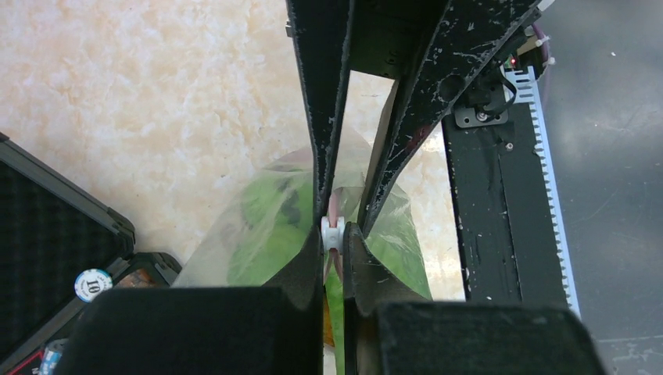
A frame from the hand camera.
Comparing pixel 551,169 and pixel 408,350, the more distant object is pixel 551,169.
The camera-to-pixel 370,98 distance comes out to 468 millimetres.
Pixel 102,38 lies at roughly 508 millimetres from the camera.
